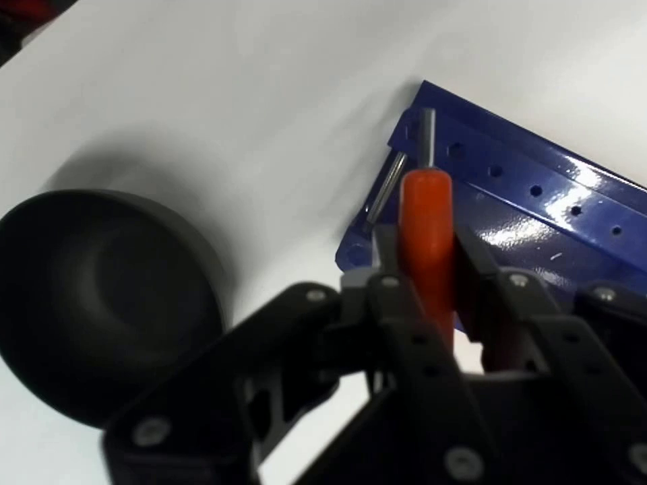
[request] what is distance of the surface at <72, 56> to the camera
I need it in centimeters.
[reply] Roughly 36.6 cm
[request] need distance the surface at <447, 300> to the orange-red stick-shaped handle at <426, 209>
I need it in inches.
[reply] Roughly 1.1 in
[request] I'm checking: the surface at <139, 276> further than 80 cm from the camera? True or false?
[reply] False
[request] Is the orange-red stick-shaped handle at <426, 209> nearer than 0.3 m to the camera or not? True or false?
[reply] True
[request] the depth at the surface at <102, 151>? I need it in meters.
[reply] Roughly 0.377 m
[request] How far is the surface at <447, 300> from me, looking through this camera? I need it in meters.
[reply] Roughly 0.148 m
